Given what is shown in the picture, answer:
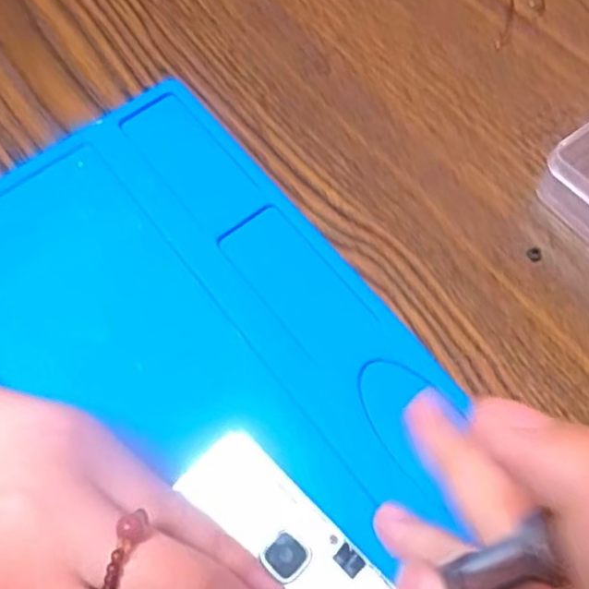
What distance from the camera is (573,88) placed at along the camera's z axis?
0.270 meters

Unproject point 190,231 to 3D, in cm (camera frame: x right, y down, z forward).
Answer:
(-3.6, -2.3, 24.5)

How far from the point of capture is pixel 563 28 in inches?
11.00

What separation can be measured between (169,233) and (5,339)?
0.208ft

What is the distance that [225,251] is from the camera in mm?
243

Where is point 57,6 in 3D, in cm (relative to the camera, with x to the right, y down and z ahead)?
(-10.0, -12.2, 28.9)

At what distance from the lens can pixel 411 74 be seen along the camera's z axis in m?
0.272

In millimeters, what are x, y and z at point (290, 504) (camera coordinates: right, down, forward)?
(-1, 57, 203)

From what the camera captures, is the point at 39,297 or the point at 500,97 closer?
the point at 39,297

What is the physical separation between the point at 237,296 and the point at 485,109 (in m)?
0.119

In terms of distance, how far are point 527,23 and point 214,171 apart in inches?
5.63

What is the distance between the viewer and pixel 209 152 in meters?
0.255

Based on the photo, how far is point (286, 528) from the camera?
200 millimetres

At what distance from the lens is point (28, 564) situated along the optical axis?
0.515 ft

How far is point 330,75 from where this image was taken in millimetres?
271

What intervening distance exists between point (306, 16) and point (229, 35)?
0.107 feet

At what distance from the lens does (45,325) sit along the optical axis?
23.6 centimetres

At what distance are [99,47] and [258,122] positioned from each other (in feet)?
0.249

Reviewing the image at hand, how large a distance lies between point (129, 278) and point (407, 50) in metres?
0.141
